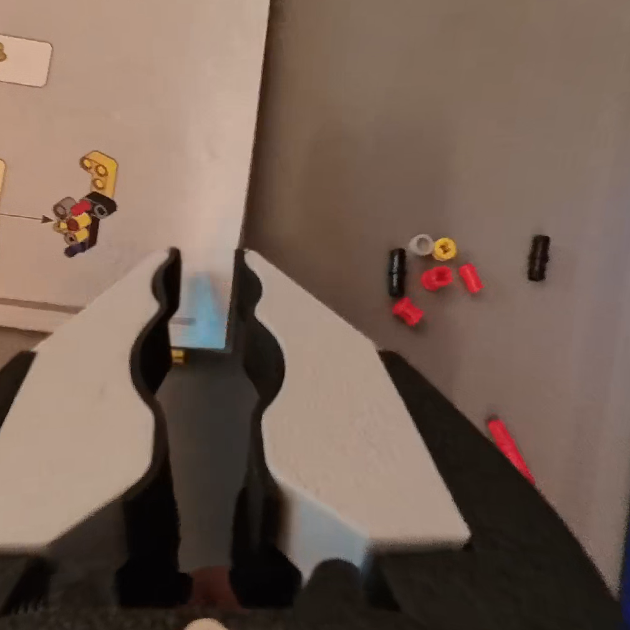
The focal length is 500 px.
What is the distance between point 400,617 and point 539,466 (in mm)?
150

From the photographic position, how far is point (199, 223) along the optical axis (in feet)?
0.53

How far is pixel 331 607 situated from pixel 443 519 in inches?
0.81

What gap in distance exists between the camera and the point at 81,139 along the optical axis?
0.15 metres

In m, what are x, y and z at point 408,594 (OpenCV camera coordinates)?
(0.010, 0.032, 0.062)

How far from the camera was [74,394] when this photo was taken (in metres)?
0.08

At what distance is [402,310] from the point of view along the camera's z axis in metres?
0.18

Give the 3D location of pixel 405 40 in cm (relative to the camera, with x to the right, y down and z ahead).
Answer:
(3.1, -10.5, 19.9)

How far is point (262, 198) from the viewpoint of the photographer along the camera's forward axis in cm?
17.3

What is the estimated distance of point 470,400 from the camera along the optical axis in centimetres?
18.6

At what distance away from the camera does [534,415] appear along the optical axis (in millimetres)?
193

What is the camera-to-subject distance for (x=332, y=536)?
0.07 m

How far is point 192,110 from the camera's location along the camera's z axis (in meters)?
0.17

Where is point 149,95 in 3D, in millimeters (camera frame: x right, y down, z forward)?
(-58, -76, 163)
